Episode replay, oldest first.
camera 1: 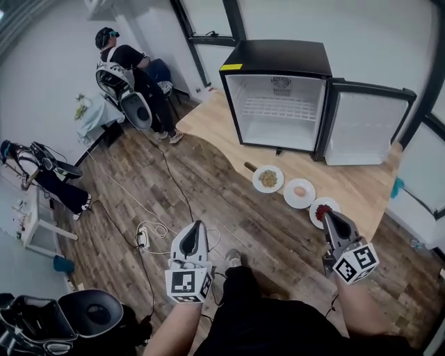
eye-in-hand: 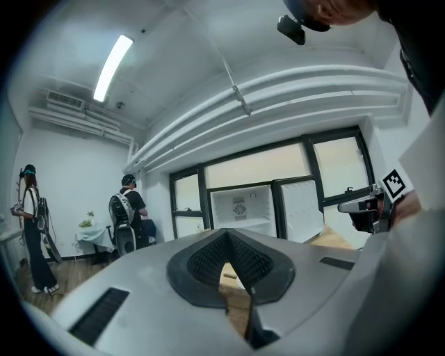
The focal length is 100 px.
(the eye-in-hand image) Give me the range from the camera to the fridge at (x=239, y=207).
About 80.5 cm.

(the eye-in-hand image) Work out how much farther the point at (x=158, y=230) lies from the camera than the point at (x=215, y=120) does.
About 74.0 cm.

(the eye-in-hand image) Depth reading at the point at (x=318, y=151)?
About 106.3 cm.

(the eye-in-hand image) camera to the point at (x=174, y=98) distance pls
About 174.3 cm.

